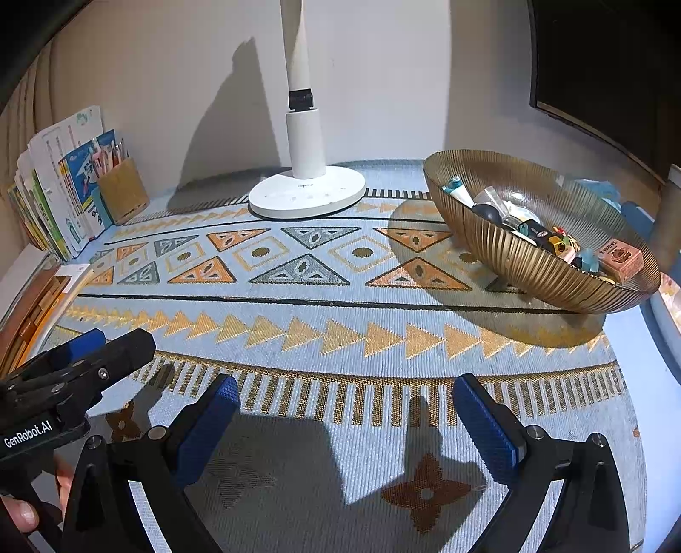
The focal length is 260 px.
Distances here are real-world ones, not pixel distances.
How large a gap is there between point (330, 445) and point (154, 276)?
0.254 m

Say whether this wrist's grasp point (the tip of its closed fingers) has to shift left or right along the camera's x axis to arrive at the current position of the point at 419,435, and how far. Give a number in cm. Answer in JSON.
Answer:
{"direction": "right", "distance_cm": 3.9}

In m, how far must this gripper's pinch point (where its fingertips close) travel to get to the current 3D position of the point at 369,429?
0.034

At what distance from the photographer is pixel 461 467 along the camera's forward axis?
0.106 meters

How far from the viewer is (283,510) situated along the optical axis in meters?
0.097

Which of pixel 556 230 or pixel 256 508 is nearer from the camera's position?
pixel 256 508

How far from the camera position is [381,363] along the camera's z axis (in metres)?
0.156

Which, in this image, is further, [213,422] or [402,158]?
[402,158]

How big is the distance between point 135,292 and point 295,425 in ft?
0.771

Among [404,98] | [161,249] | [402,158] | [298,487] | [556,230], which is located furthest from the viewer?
[402,158]

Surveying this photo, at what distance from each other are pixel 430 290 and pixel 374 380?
0.289 feet

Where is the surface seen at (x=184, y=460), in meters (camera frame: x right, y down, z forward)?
(-0.048, 0.048, 0.057)

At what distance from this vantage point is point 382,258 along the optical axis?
0.749ft

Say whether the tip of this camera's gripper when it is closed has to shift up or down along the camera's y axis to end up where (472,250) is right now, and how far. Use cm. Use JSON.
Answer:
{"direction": "up", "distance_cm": 7.5}

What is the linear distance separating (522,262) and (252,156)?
0.439 meters

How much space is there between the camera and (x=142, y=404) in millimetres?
134

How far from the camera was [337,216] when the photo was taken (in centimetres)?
28.5

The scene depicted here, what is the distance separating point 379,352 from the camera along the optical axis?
161 mm

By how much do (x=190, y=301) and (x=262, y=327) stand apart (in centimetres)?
8.4

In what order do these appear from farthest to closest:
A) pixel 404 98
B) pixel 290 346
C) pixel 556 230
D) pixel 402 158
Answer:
pixel 402 158
pixel 404 98
pixel 556 230
pixel 290 346

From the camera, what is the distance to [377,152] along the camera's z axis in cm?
37.0

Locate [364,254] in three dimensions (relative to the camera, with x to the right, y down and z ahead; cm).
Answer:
(1.9, -4.2, 23.3)

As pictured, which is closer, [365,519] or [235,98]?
[365,519]

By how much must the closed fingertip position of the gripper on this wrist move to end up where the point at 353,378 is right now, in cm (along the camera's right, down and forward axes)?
(0.5, 0.9, 2.1)

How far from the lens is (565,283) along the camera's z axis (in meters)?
0.113

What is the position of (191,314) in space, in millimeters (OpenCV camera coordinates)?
(-127, 11, 193)

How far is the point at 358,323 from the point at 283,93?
37.8cm
